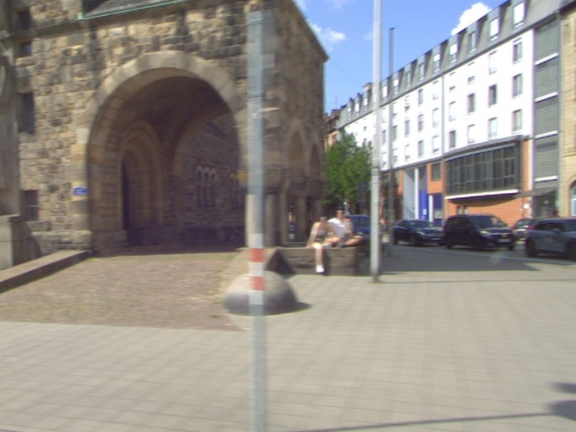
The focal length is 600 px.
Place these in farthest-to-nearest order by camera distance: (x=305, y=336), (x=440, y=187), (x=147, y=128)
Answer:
(x=440, y=187), (x=147, y=128), (x=305, y=336)

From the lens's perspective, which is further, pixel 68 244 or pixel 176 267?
pixel 68 244

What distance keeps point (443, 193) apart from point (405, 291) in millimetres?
56540

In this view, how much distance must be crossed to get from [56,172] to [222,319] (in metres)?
9.11

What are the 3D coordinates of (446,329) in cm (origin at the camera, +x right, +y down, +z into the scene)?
(210, 149, 872)

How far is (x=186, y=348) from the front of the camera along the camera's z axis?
7486mm

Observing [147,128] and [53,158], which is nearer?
[53,158]

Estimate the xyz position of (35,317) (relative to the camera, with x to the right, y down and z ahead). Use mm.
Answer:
(-4303, 1661, 9730)

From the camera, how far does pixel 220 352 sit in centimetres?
729

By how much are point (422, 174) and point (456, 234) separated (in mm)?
44969

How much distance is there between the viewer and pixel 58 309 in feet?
34.3

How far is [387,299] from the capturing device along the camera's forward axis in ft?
37.0

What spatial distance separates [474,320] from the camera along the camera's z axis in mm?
9366

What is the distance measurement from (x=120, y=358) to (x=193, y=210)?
21.9 meters

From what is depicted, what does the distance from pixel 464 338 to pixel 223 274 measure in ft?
20.8

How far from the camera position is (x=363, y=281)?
13762 millimetres

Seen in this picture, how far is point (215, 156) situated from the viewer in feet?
105

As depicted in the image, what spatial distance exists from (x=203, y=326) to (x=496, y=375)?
4142 mm

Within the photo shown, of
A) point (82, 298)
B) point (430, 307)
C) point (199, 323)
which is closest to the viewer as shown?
point (199, 323)

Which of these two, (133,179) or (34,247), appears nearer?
(34,247)

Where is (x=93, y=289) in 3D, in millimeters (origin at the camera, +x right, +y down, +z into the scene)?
(-4111, 1493, 12353)

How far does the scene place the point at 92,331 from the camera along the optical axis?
852 cm

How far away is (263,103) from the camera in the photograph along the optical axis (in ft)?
14.2
